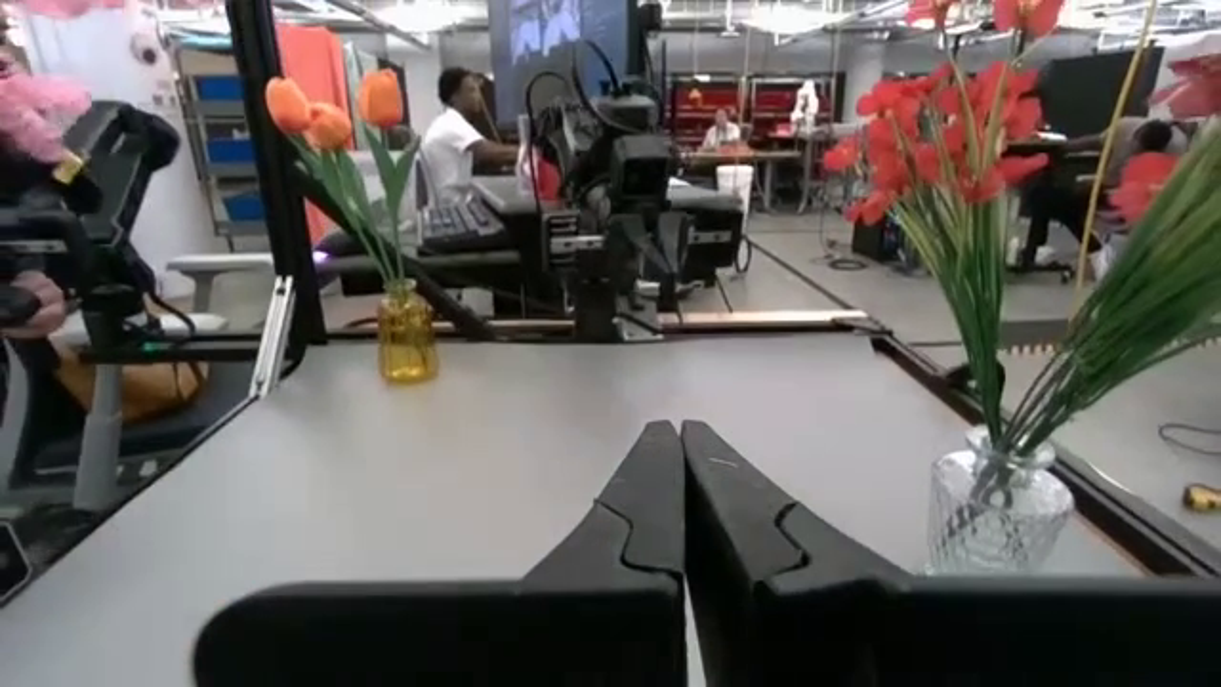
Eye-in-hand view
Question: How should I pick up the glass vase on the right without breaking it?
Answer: Grip it gently and keep it upright

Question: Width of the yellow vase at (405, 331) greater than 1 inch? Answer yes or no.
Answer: Yes.

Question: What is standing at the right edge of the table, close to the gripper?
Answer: A clear glass vase of flowers

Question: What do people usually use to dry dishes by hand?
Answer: A dish towel

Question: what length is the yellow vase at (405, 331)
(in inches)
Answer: 4.7 inches.

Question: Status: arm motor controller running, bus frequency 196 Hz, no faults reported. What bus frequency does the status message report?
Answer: 196 Hz

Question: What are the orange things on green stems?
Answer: They are tulips, possibly artificial ones.

